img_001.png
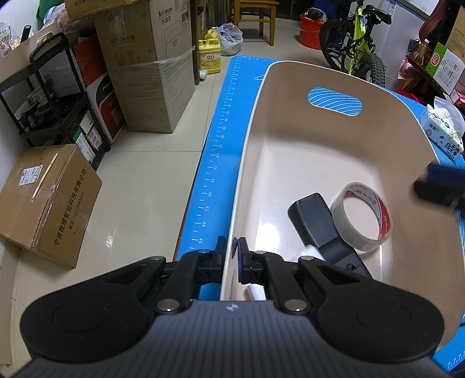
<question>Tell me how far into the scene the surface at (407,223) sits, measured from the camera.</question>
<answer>190 millimetres</answer>
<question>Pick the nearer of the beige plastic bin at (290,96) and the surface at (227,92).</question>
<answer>The beige plastic bin at (290,96)</answer>
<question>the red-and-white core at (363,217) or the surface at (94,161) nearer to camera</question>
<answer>The red-and-white core at (363,217)</answer>
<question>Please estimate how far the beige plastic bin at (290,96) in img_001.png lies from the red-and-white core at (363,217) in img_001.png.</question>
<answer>182 millimetres</answer>
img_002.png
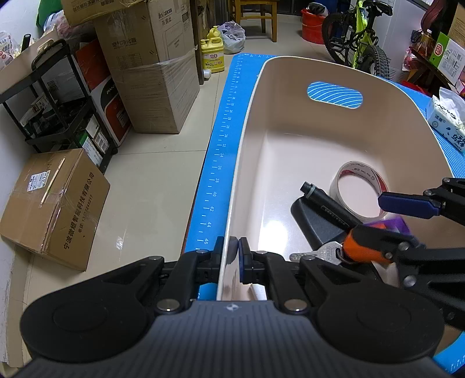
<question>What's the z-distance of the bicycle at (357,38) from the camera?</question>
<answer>691 millimetres</answer>
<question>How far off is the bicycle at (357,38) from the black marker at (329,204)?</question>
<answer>972 millimetres</answer>
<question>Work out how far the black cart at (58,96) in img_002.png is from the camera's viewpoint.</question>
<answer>631 millimetres</answer>
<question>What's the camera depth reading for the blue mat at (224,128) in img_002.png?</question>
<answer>313 millimetres</answer>
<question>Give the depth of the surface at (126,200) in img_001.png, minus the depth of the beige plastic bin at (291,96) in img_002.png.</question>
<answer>505 millimetres</answer>
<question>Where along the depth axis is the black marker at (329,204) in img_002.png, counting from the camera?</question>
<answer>217 millimetres</answer>
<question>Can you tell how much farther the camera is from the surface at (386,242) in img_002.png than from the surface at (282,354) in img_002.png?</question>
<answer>78 millimetres</answer>
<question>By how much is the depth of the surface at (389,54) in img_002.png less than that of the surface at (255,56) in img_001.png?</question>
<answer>522 millimetres</answer>
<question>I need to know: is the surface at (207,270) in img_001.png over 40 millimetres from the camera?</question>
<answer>Yes</answer>
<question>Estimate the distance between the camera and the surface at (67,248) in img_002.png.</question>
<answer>543 millimetres</answer>
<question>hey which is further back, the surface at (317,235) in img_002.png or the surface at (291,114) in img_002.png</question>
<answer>The surface at (291,114) in img_002.png</answer>
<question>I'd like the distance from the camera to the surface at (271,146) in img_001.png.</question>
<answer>299 millimetres</answer>
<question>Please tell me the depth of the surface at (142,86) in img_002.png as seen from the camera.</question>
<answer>746 millimetres</answer>
